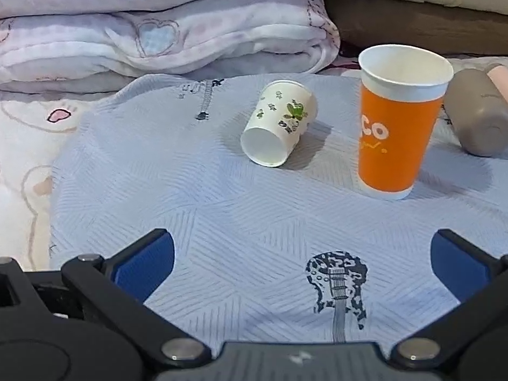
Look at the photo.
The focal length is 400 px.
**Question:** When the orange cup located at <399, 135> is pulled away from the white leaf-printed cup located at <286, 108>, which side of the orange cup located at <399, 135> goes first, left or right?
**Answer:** right

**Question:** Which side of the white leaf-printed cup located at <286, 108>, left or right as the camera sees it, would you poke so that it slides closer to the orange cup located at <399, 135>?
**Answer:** left

